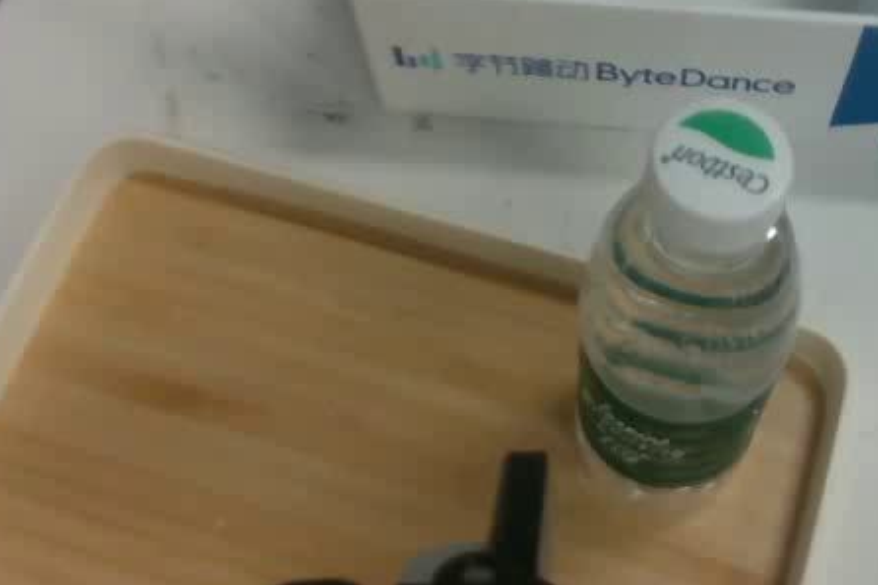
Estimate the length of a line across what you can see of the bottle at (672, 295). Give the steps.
Physical span ≈ 5.8 cm
Opposite edges: (581, 292), (800, 300)
Span in the image = √((800 - 581)² + (300 - 292)²) = 219 px
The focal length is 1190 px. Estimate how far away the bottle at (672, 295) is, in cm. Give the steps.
Distance from the camera = focal length · physical span / span in the image = 1190 · 5.8 / 219 = 31.5 cm
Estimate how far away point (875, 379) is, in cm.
43.7
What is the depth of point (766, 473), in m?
0.42
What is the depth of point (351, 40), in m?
0.49
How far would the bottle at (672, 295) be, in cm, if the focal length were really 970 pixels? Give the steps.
Distance from the camera = focal length · physical span / span in the image = 970 · 5.8 / 219 = 25.7 cm
